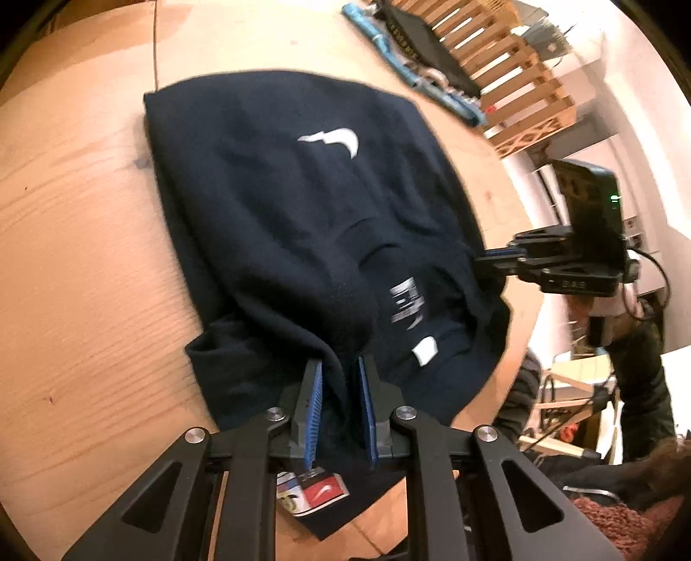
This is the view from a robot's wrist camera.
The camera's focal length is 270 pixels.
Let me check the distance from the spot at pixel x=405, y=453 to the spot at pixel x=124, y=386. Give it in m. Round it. 0.12m.
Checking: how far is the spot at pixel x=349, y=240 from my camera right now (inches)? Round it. 6in.
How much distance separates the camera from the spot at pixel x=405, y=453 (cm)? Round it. 6cm.
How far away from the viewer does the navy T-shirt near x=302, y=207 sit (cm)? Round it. 13cm.
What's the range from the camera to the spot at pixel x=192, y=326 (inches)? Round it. 4in.
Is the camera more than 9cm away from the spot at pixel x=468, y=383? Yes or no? Yes.
